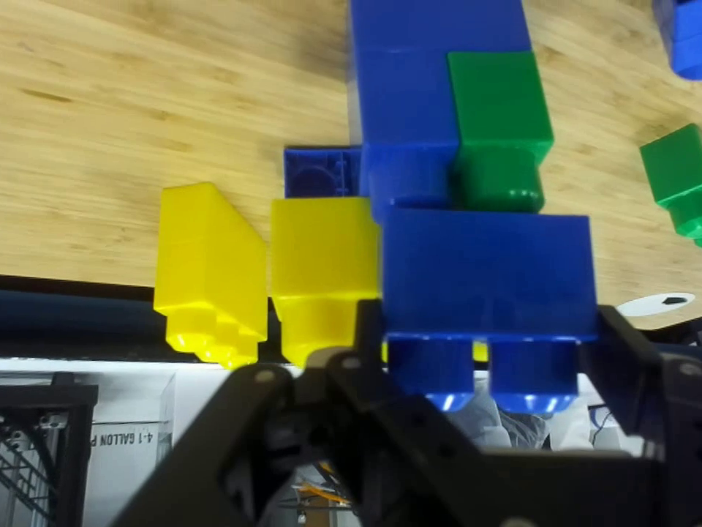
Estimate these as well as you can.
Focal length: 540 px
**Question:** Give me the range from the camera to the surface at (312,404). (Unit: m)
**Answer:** ~0.115 m

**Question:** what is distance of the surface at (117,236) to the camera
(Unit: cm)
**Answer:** ~38.7 cm

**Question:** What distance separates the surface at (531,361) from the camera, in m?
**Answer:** ~0.149 m

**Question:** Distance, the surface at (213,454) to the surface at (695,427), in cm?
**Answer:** ~8.3 cm

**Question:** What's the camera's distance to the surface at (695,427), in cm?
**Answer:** ~9.0 cm

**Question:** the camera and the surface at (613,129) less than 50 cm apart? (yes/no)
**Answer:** yes

